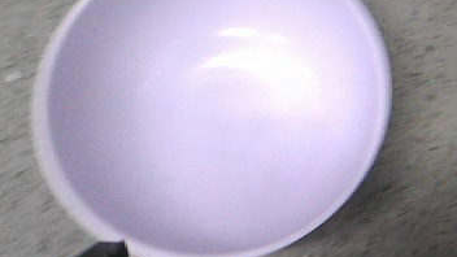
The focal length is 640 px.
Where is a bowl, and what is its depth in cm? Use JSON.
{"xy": [212, 99], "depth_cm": 29.5}
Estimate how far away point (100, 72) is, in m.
0.270
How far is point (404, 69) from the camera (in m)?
0.315
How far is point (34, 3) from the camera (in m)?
0.319
